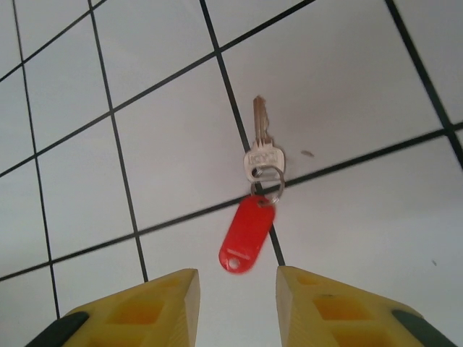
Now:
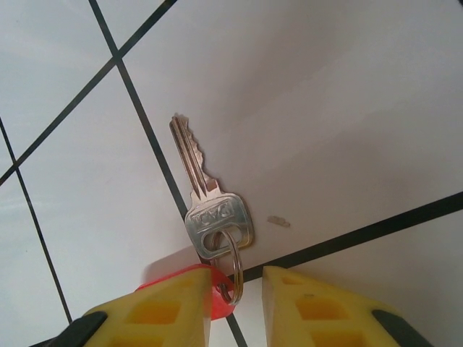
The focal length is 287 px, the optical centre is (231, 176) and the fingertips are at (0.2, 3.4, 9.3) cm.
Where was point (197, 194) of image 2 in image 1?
[257, 143]
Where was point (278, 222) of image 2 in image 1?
[306, 153]
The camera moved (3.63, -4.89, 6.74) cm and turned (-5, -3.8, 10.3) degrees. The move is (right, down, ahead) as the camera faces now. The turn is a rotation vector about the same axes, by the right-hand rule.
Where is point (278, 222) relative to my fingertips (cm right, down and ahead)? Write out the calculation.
In image 1: (306, 153)
Lens distortion: small
Corrected for the turn = (306, 153) rotated by (5, 3.8, -10.3) degrees = (320, 112)
Shift in y = 112 - 222 = -110 px
Pixels from centre = 112 - 176 = -64 px
Depth = (focal length * move down - pixels from centre * move ahead) / shift = (287 * (-4.89) - (-64) * 6.74) / (-110) = (-1403.43 - (-431.36)) / (-110) = -972.07 / (-110) = 8.8 cm
Right of the camera = (x - centre x) * depth / focal length = (278 - 231) * 8.8 / 287 = 1.4 cm
Down from the camera = (y - centre y) * depth / focal length = (222 - 176) * 8.8 / 287 = 1.4 cm
Offset = (right, down, depth) - fingertips = (1.4, 1.4, 8.8) - (0.2, 3.4, 9.3) = (1.2, -2.0, -0.5) cm
Would closing now pinch that exact spot? no
